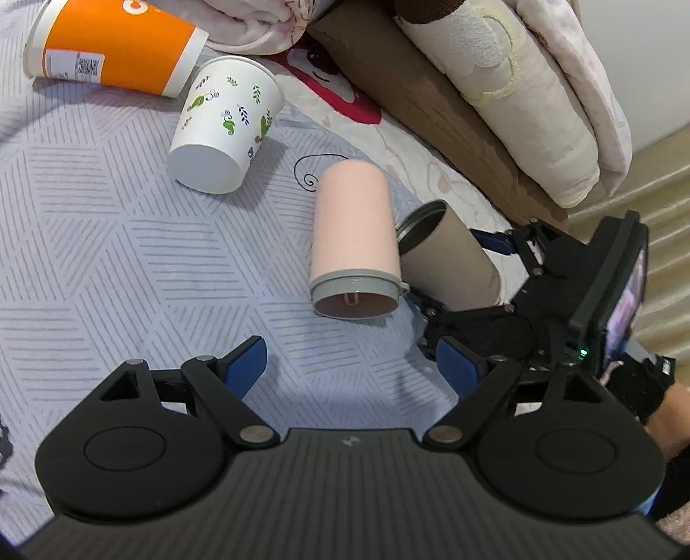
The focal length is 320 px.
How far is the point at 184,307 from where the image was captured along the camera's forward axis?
0.170m

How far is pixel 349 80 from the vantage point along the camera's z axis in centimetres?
42.4

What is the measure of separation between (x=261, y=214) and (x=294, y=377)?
0.117 meters

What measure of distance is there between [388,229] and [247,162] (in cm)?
10.5

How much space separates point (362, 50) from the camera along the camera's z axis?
348 mm

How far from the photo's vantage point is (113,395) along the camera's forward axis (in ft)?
0.232

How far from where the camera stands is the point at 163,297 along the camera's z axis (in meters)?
0.163

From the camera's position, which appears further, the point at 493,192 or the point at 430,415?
the point at 493,192

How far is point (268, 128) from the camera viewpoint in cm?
20.4

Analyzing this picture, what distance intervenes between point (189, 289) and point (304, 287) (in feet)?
0.274

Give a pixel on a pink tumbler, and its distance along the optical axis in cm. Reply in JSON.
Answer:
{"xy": [354, 237], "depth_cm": 20.2}

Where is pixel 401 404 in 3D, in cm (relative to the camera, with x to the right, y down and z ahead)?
(4.5, 11.7, 25.3)

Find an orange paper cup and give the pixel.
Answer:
[112,48]

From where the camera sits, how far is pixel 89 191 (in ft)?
0.485

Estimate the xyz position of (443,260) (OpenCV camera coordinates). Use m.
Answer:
(0.074, -0.005, 0.243)

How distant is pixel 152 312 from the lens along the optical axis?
0.156 meters

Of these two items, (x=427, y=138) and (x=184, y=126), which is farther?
(x=427, y=138)

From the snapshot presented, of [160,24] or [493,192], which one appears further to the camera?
[493,192]

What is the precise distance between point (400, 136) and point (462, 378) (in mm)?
408
